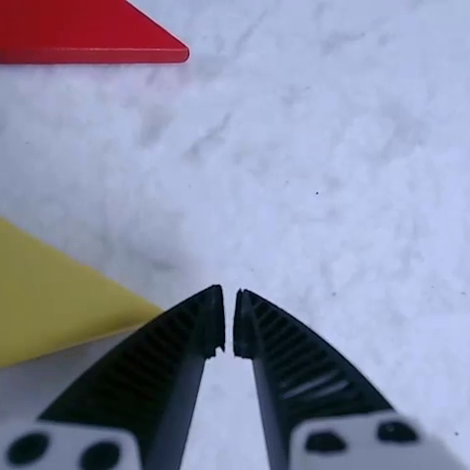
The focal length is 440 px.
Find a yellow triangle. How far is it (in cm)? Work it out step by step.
Pixel: (9, 290)
Endpoints: (9, 223), (47, 353)
Span in the image = sqrt((47 - 9)^2 + (353 - 223)^2) = 135 px
Real span ≈ 4.1 cm
Distance from the camera = focal length * real span / span in the image = 440 * 4.1 / 135 = 13.4 cm
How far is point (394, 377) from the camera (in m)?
0.17
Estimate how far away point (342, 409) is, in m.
0.09
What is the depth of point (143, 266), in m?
0.15
